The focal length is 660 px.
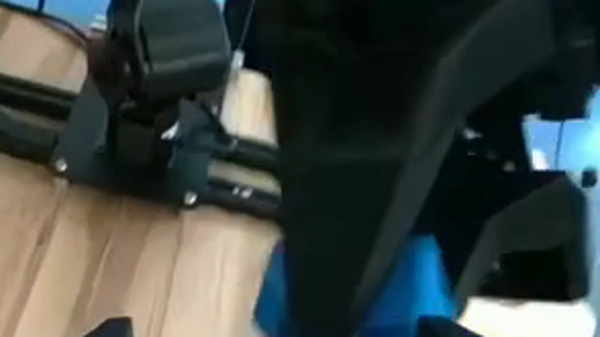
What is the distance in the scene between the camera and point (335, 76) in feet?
0.483

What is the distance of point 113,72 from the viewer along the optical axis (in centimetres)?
46.8

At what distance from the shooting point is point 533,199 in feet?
0.607

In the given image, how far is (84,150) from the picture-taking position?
1.730ft

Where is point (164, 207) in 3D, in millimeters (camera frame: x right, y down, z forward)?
(-115, 33, 547)

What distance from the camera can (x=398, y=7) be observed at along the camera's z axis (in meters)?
0.146

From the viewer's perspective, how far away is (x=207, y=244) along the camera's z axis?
0.537m

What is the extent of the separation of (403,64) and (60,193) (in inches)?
17.37

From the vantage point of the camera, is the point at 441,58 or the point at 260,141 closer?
the point at 441,58

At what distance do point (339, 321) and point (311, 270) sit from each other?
0.46 inches

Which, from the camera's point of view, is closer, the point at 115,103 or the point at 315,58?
the point at 315,58

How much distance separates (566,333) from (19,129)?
455 millimetres

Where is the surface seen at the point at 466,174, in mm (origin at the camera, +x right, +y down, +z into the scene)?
(42, 2, 179)

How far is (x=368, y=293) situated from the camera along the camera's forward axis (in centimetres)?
12.1

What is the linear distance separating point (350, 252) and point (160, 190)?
426 mm

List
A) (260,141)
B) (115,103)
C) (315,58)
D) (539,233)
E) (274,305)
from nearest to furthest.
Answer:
(274,305) < (315,58) < (539,233) < (115,103) < (260,141)

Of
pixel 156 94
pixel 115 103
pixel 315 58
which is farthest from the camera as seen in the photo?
pixel 115 103

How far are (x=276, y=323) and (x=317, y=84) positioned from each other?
5.3 cm

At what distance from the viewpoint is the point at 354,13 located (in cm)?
14.9

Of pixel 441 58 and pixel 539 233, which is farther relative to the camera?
pixel 539 233

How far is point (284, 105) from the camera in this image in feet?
0.487

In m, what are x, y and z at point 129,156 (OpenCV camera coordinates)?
(-0.138, -0.010, 0.525)

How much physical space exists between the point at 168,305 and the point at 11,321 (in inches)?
4.52
